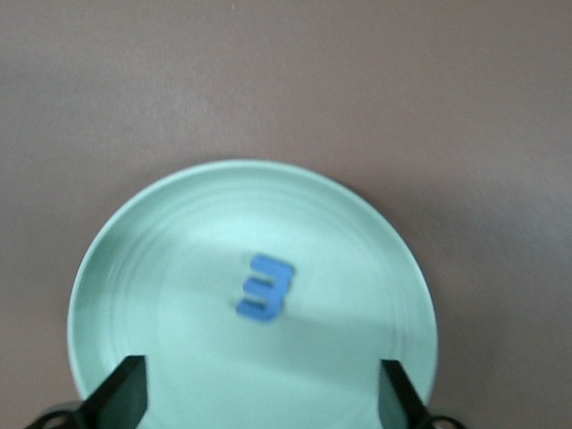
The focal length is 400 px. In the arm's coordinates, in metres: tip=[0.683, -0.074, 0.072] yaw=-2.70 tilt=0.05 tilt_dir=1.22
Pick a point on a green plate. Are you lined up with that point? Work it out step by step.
Green plate: pixel (252, 395)
Spot straight below the gripper: (276, 319)
Offset right in the image ≈ -0.016 m
Offset up in the image ≈ -0.049 m
Image right, in the arm's axes = (cos(yaw), sin(yaw)) = (cos(-2.70), sin(-2.70)) = (-0.904, -0.427)
Image up, in the arm's axes = (-sin(yaw), cos(yaw)) = (0.427, -0.904)
Move = offset right · image right + offset up · image up = -0.016 · (-0.904, -0.427) + (-0.049) · (0.427, -0.904) = (-0.006, 0.051) m
Goal = tip + move = (0.683, -0.074) + (-0.006, 0.051) = (0.677, -0.023) m
Length of the move = √((-0.006)² + 0.051²) = 0.051 m
Lined up (within 0.02 m)? 0.051 ≥ 0.02, so no
